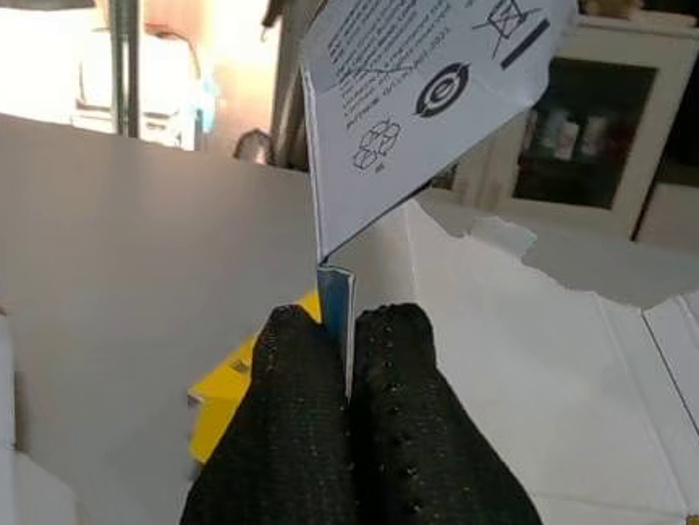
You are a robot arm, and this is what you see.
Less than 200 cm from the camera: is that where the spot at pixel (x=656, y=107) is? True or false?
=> true
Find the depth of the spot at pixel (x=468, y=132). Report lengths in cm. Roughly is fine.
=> 9 cm
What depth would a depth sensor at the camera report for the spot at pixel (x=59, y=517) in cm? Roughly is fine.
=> 21 cm
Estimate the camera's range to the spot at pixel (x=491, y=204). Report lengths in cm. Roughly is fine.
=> 113 cm
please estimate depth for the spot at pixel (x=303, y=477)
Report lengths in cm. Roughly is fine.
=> 6 cm
